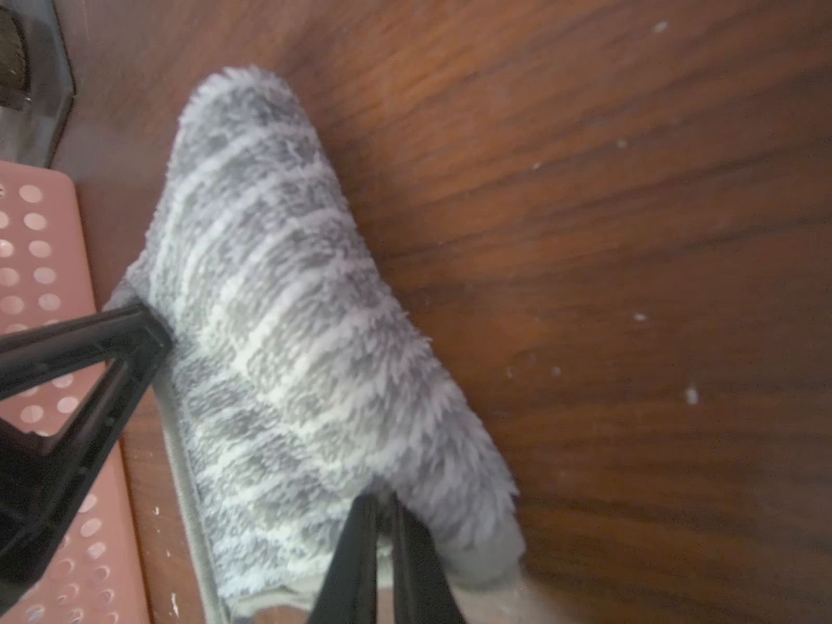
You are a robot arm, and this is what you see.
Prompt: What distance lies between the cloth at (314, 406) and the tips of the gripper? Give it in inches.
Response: ~1.3 in

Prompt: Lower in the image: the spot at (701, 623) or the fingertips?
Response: the spot at (701, 623)

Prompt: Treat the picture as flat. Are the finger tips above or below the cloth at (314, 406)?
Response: below

